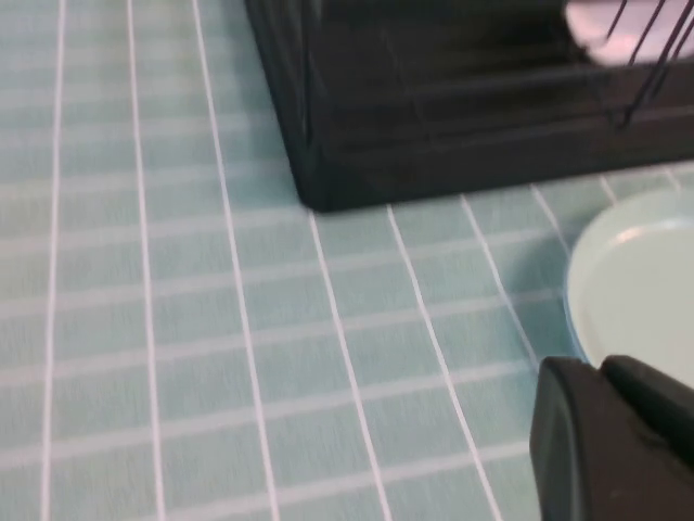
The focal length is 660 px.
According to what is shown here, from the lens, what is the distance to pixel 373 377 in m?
0.356

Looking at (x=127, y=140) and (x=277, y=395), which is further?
(x=127, y=140)

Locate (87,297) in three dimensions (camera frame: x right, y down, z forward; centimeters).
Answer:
(-15.0, 1.8, 37.9)

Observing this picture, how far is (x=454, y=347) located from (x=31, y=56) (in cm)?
39.7

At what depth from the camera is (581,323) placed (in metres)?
0.374

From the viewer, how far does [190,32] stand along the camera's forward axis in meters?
0.546

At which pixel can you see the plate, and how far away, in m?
(640, 287), 0.400 m

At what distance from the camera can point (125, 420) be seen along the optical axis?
0.333m

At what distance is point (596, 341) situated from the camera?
374mm

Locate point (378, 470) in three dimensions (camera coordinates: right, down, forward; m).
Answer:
(0.014, 0.099, 0.323)

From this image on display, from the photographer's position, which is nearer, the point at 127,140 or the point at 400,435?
the point at 400,435

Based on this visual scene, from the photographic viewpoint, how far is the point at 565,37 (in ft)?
1.726

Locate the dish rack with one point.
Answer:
[434,142]

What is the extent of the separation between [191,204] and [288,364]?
5.35 inches

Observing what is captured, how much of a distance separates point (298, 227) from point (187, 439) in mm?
153

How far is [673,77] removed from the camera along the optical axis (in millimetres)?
447

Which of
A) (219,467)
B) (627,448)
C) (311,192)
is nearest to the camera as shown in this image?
(627,448)

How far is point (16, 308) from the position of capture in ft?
1.222

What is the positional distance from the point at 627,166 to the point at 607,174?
0.049 feet
